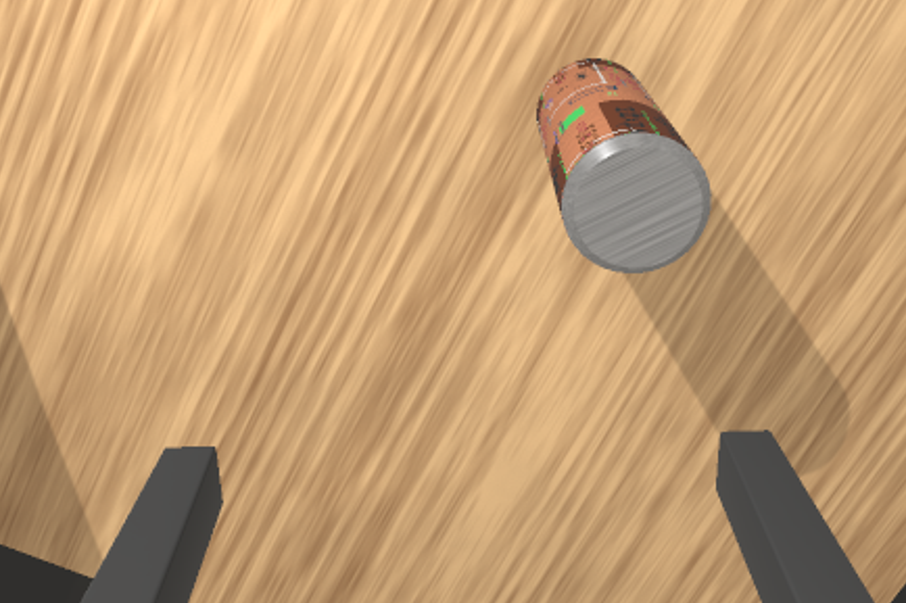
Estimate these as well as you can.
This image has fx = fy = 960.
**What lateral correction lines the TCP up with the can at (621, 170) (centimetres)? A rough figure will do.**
5 to the right

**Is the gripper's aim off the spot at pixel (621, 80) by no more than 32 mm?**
No.

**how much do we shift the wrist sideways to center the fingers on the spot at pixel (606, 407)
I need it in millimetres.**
78 to the right

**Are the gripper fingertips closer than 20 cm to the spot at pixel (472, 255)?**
No.

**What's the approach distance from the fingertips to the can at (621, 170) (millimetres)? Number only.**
188

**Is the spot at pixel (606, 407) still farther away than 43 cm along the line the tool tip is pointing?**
No.

